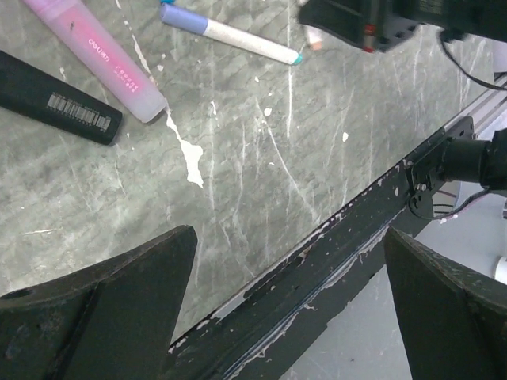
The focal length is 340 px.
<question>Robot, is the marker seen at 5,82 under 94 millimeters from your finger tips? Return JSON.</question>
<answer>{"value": false}</answer>
